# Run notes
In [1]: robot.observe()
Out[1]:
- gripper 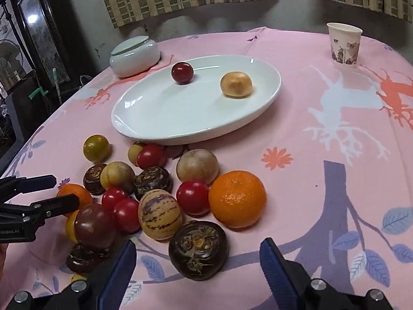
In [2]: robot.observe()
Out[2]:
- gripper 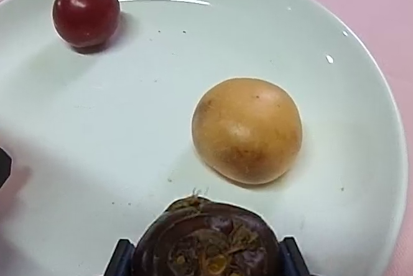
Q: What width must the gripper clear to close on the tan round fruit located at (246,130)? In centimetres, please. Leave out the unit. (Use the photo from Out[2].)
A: 4.5
